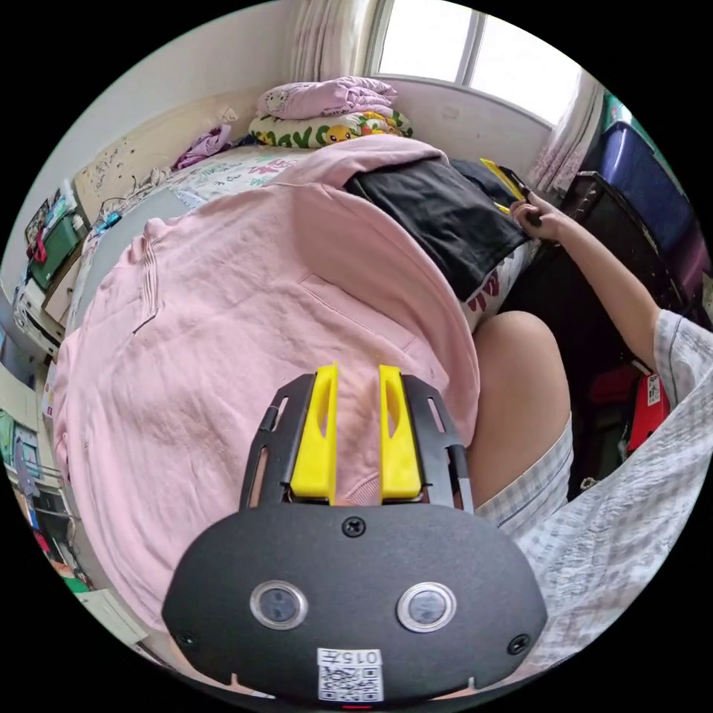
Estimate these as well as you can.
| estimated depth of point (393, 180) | 28 cm |
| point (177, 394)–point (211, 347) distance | 7 cm |
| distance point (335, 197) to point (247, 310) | 21 cm |
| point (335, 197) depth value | 25 cm |
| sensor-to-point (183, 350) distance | 21 cm |
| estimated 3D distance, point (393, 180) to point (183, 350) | 43 cm |
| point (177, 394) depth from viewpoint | 19 cm |
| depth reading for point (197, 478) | 16 cm |
